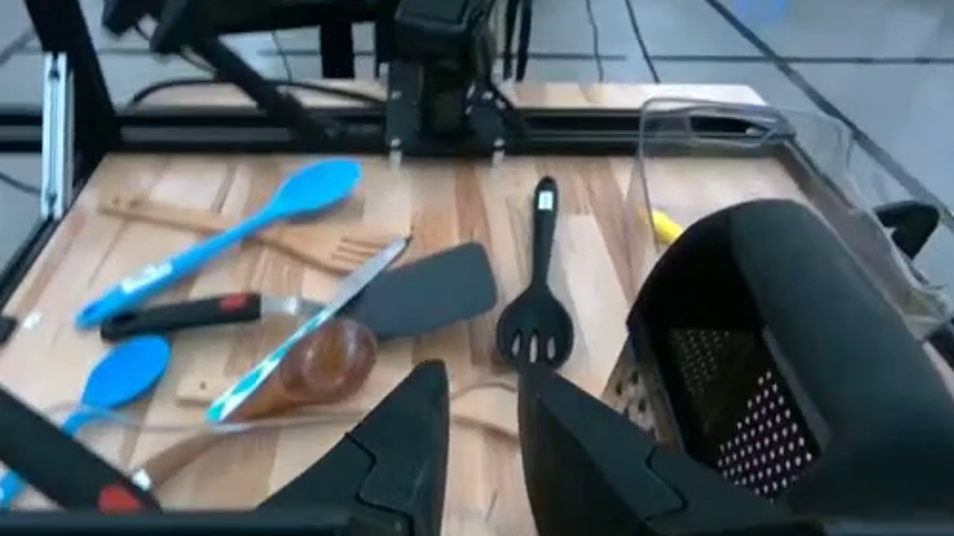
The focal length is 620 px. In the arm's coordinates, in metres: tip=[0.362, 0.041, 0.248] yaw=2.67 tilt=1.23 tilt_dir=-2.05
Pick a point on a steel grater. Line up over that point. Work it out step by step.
Steel grater: at (809, 364)
Going straight down, the gripper lands: below the picture
Gap right in the picture ≈ 0.084 m
Gap up in the picture ≈ 0.032 m
Picture right, in the arm's axes = (cos(yaw), sin(yaw)) = (cos(2.67), sin(2.67)) = (-0.891, 0.454)
Picture up, in the arm's axes = (-sin(yaw), cos(yaw)) = (-0.454, -0.891)
Move = gap right × picture right + gap up × picture up = 0.084 × (-0.891, 0.454) + 0.032 × (-0.454, -0.891) = (-0.089, 0.010) m
New position = tip + move = (0.362, 0.041) + (-0.089, 0.010) = (0.273, 0.051) m
Length of the move = √((-0.089)² + 0.010²) = 0.090 m
Already lined up (within 0.02 m)? 0.090 ≥ 0.02, so no
